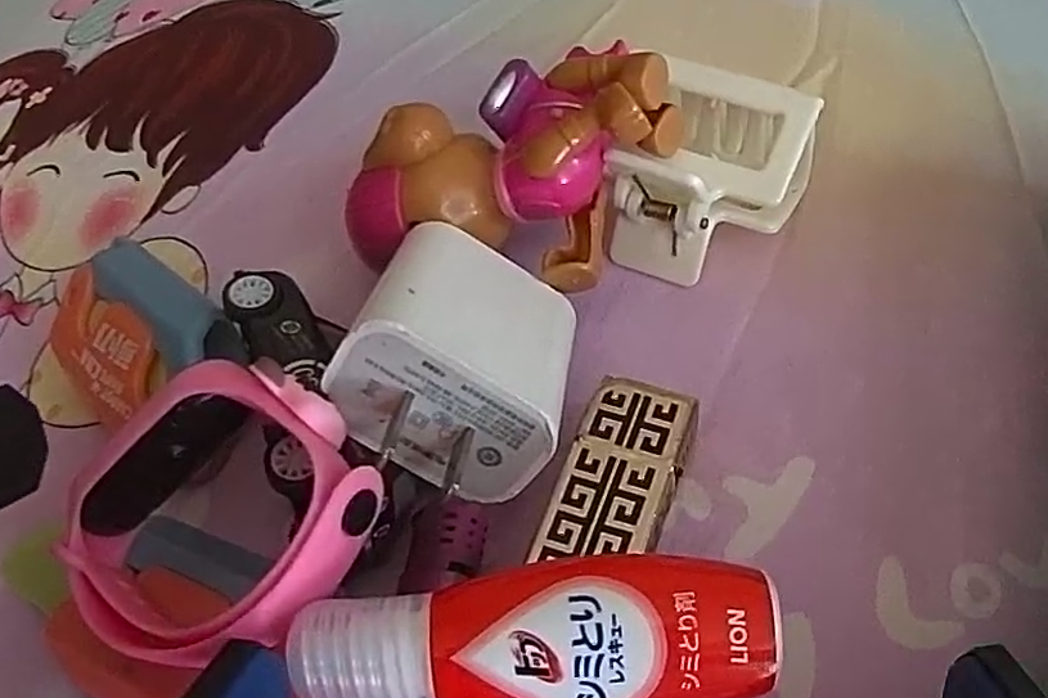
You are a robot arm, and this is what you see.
**Question:** The arm must reach the white hair clip, starting from the red bottle near 556,652; which direction across the image is that, right or left?
**Answer:** right

**Question:** The white charger is not as close as the pink watch to which side edge of the photo, left or right?
**Answer:** left

**Question:** If this photo were rotated 180 degrees, would the pink watch end up right of centre?
**Answer:** yes

**Question:** After a top-bottom mirror of this image, would the white hair clip sit in the right or left half?
**Answer:** right

